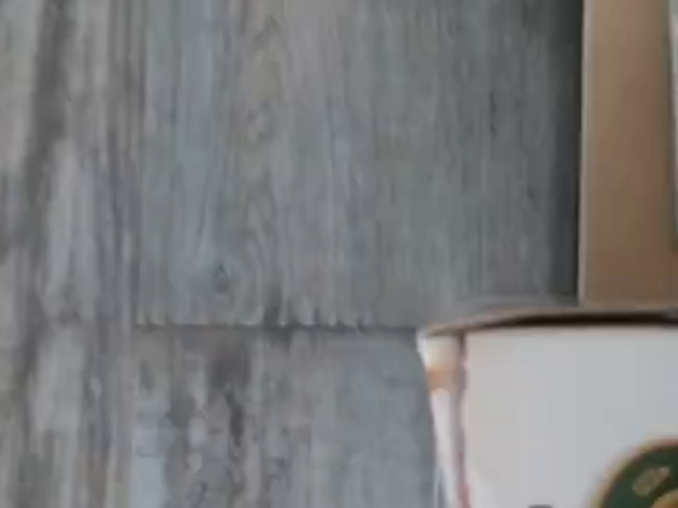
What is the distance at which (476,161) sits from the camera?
1.396 feet

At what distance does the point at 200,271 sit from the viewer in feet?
1.41

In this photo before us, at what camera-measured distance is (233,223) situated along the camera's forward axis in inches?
16.94

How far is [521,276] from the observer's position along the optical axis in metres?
0.42

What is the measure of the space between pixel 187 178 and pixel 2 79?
81 mm

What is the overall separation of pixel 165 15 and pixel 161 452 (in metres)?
0.17

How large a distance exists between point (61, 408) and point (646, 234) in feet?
0.75

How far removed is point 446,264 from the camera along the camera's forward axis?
0.42 metres

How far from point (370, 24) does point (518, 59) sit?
0.06 m

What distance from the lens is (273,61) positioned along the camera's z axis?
43.5cm

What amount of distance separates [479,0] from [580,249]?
133 mm

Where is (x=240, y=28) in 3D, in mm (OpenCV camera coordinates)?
(-38, -88, 437)

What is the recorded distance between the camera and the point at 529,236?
0.42 metres

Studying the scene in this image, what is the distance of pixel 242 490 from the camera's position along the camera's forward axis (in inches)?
16.58

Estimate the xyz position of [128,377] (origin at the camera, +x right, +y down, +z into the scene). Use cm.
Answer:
(-7.9, 4.7, 42.8)

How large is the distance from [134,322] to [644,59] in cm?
21.4

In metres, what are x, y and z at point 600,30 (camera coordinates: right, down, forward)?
(0.084, -0.072, 0.346)

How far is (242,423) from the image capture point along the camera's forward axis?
0.42 meters
